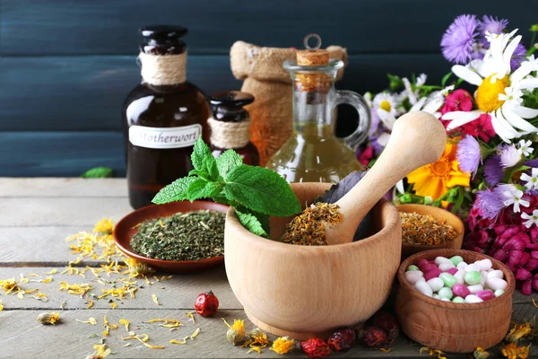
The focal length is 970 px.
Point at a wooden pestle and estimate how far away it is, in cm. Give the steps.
Pixel: (390, 170)
Opposite edges: (326, 240), (436, 118)
Apparent size = sqrt((436 - 326)**2 + (240 - 118)**2) = 164 px
True size ~ 10.3 cm
Distance from the camera = focal length * true size / apparent size = 970 * 10.3 / 164 = 60.9 cm
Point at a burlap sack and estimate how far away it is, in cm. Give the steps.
Pixel: (269, 91)
Opposite edges: (264, 164), (270, 48)
Apparent size = sqrt((270 - 264)**2 + (164 - 48)**2) = 116 px
True size ~ 10.1 cm
Distance from the camera = focal length * true size / apparent size = 970 * 10.1 / 116 = 84.5 cm
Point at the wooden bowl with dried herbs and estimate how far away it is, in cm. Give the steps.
Pixel: (175, 235)
Opposite edges: (114, 237), (223, 234)
Apparent size = sqrt((223 - 114)**2 + (237 - 234)**2) = 109 px
True size ~ 8.0 cm
Distance from the camera = focal length * true size / apparent size = 970 * 8.0 / 109 = 71.2 cm
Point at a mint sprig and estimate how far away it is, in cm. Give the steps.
Pixel: (233, 188)
Opposite edges: (172, 182), (299, 207)
Apparent size = sqrt((299 - 172)**2 + (207 - 182)**2) = 129 px
True size ~ 8.2 cm
Distance from the camera = focal length * true size / apparent size = 970 * 8.2 / 129 = 61.7 cm
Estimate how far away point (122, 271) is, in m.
0.699
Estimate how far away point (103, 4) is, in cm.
87.3
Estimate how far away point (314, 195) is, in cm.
65.5
